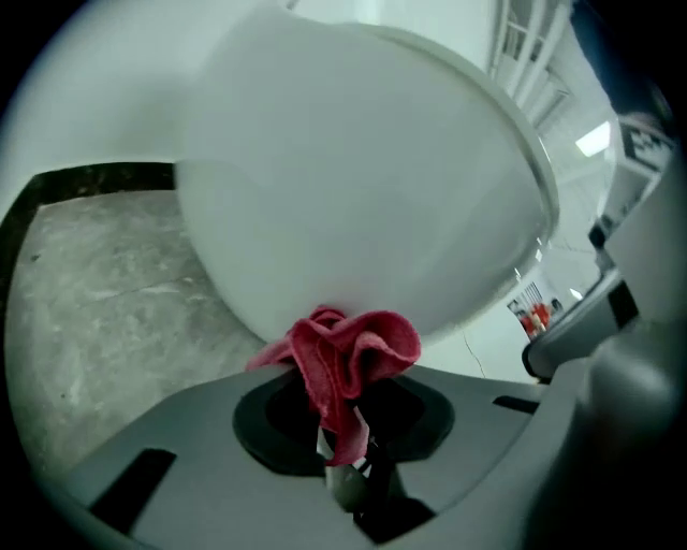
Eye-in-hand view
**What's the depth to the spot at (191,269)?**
Depth: 28.3 centimetres.

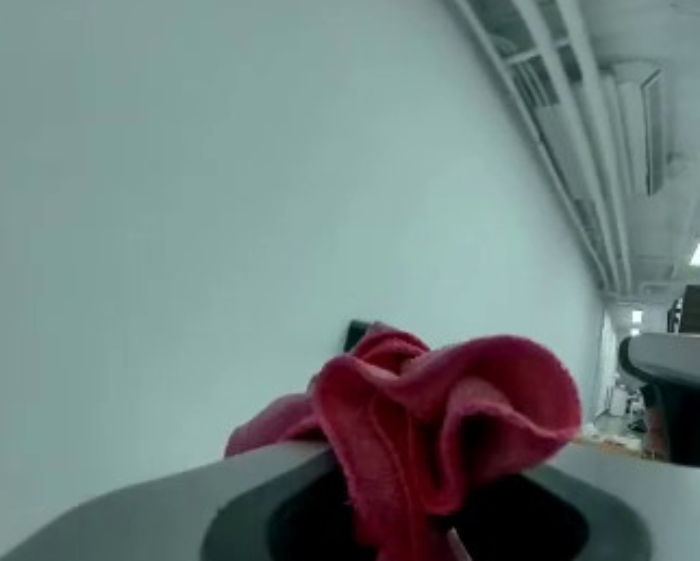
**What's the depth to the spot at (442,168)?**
Depth: 113.0 centimetres.

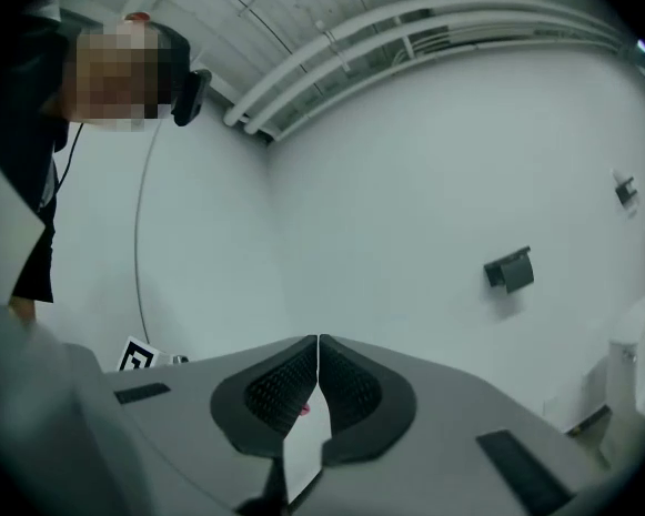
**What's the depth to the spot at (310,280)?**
Depth: 92.8 centimetres.

